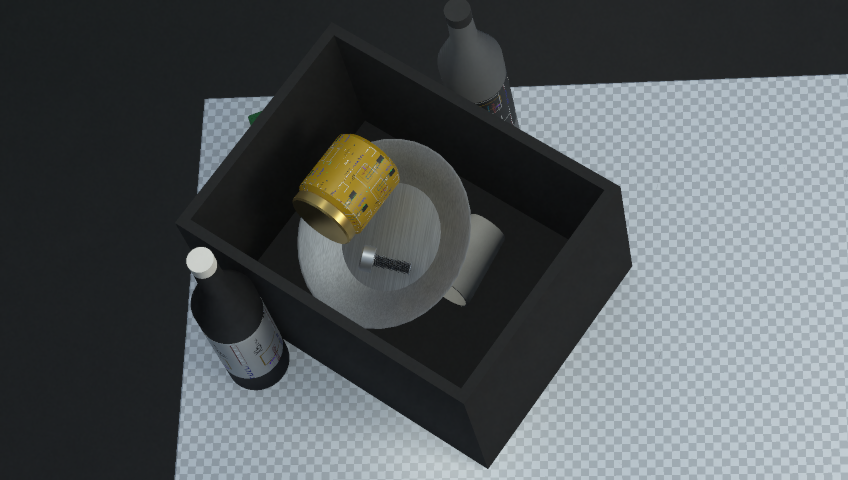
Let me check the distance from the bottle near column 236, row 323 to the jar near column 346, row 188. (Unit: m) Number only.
0.20

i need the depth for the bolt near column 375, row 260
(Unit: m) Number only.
2.60

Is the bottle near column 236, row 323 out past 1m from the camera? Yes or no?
Yes

